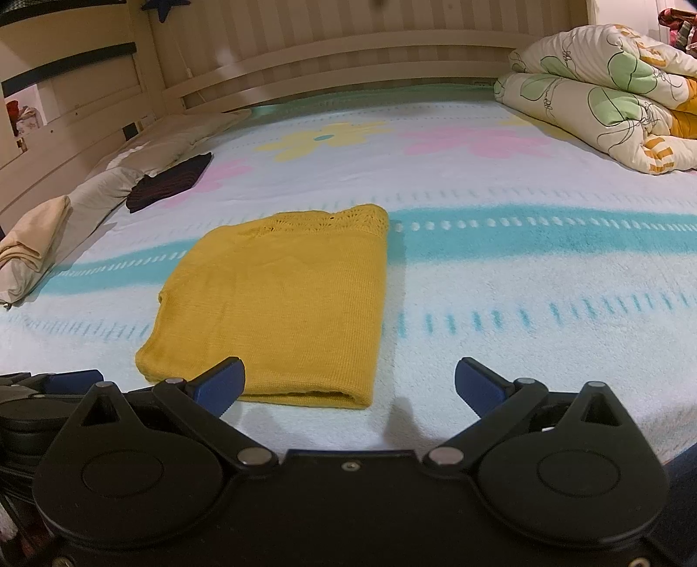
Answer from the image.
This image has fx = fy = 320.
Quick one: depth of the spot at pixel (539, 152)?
About 17.7 inches from the camera.
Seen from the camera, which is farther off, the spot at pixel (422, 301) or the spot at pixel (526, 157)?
The spot at pixel (526, 157) is further away.
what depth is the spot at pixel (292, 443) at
It's about 6.5 inches away.
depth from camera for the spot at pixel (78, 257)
Approximately 18.3 inches.
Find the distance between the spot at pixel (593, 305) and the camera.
The camera is 7.8 inches from the spot at pixel (593, 305).
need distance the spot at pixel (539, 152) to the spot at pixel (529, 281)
~14.1 inches
